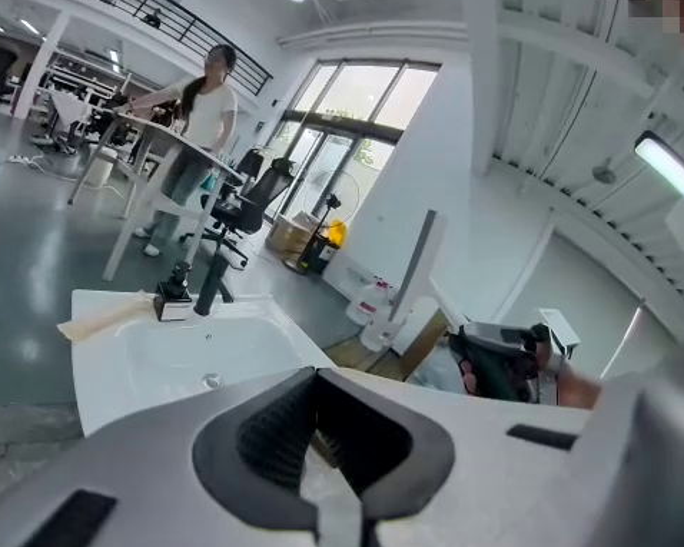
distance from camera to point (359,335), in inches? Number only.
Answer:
88.9
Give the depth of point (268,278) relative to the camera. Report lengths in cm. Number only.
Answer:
214.6
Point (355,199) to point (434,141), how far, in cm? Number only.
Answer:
149.5
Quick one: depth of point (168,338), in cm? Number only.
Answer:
35.7
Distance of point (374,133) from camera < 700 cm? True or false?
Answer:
True
